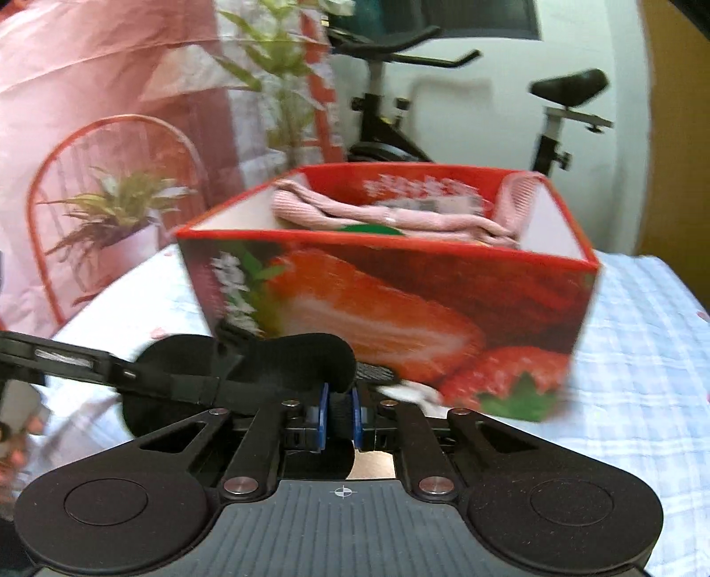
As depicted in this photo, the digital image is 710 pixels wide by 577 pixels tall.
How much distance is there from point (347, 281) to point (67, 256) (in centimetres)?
59.0

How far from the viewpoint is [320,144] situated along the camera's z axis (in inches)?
35.85

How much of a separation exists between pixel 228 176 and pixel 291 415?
762 millimetres

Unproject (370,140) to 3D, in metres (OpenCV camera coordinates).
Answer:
(0.104, -0.585, 1.034)

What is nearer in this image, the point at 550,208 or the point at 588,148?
the point at 550,208

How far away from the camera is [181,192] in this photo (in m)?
0.634

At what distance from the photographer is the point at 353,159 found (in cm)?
107.9

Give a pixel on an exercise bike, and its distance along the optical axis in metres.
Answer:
(554, 119), 0.641 metres

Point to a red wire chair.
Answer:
[53, 177]

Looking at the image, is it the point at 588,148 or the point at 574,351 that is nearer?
the point at 574,351

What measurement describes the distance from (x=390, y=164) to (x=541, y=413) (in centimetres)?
30.7

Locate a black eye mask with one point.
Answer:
(289, 355)

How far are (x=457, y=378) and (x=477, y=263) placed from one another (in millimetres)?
85

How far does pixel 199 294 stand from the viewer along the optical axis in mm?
277

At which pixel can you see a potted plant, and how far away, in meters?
[116, 208], 0.521 meters

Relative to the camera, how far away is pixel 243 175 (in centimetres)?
75.0

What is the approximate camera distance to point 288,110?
2.563 ft

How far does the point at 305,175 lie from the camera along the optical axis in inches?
16.16

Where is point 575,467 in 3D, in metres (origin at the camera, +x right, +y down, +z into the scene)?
(0.051, 0.034, 0.052)

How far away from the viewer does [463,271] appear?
164mm

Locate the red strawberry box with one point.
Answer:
(399, 302)

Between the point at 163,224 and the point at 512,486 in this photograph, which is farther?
the point at 163,224
